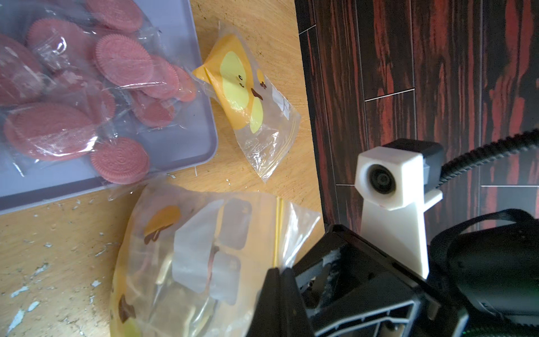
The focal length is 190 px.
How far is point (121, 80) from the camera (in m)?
0.18
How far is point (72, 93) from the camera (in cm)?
15.8
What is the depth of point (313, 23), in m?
0.54
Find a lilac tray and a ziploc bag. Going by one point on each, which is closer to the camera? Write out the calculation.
Lilac tray: pixel (176, 148), depth ≈ 24.4 cm
Ziploc bag: pixel (262, 117), depth ≈ 29.6 cm
Compare the depths: 24.4 < 29.6
Answer: lilac tray
